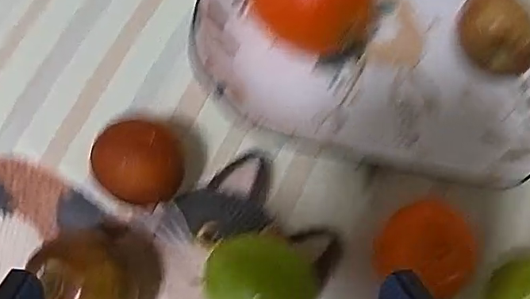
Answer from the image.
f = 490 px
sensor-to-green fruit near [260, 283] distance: 23.4 cm.
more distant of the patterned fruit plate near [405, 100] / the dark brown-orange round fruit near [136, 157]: The patterned fruit plate.
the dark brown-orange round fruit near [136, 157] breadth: 5.1 cm.
